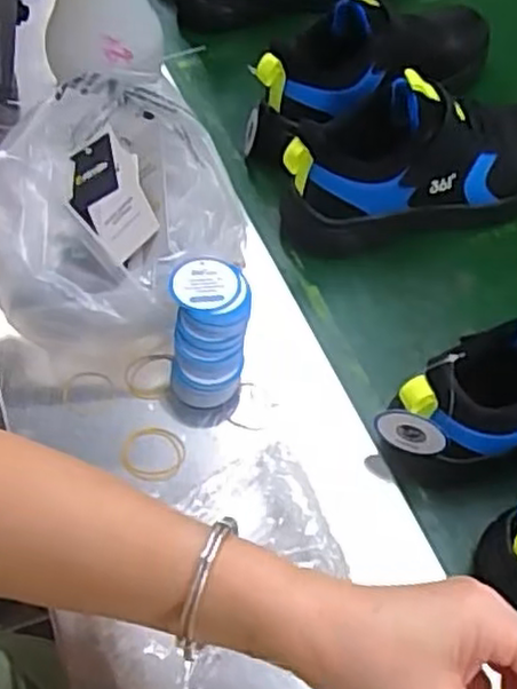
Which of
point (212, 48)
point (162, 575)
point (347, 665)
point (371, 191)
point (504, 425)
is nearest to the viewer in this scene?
point (347, 665)

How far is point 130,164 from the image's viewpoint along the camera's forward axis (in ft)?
1.99

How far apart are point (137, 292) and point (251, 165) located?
249 mm

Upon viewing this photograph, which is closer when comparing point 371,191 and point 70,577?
point 70,577

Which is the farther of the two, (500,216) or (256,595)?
(500,216)

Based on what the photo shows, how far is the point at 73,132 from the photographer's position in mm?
624

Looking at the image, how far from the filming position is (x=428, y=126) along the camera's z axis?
2.061 feet

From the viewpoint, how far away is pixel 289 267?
671 mm

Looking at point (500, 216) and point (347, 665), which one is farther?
point (500, 216)

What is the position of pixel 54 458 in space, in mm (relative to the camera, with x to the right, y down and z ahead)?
(-104, 58, 396)

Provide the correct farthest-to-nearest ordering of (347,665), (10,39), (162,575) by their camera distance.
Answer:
(10,39)
(162,575)
(347,665)

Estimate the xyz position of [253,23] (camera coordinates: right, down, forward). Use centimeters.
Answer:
(-0.6, -35.9, 86.2)

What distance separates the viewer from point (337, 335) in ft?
2.08

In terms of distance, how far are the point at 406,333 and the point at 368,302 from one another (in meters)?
0.04

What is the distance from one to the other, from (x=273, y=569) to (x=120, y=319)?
0.833ft

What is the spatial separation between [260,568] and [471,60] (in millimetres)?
620

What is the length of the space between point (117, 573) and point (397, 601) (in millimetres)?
126

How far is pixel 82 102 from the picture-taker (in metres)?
0.62

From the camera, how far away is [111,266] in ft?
1.80

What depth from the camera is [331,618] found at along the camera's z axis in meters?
0.33

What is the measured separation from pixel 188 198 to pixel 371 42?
260 millimetres

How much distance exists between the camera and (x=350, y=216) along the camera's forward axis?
658 millimetres

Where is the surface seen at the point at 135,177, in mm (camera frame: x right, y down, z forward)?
(-95, -129, 594)
